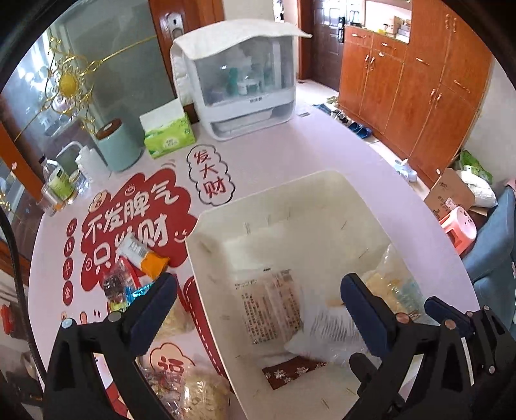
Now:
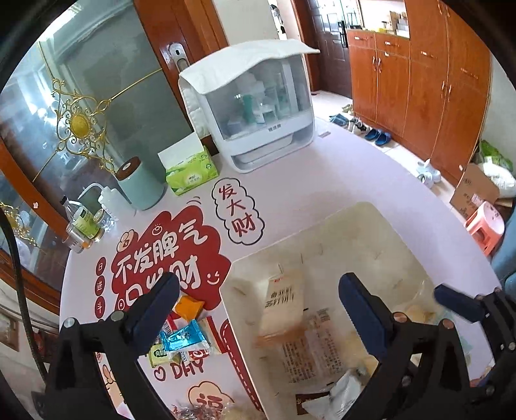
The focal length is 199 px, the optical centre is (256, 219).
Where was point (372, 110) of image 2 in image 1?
[357, 105]
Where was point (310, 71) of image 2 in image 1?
[301, 58]
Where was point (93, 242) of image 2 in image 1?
[66, 204]
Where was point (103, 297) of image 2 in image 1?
[72, 258]
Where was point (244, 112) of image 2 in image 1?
[228, 84]
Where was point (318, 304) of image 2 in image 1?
[281, 265]
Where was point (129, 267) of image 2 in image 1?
[99, 226]
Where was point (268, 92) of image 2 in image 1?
[255, 67]
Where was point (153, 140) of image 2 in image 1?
[137, 106]
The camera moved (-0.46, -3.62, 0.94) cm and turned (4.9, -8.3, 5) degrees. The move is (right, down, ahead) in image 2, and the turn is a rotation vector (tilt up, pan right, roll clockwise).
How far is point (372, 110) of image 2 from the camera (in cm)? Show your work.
In image 1: (357, 105)
Lens distortion: too large to triangulate
Depth by eye ~ 150.2 cm
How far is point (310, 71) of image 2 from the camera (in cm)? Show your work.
In image 1: (301, 58)
Lens distortion: too large to triangulate
Depth by eye ~ 231.5 cm
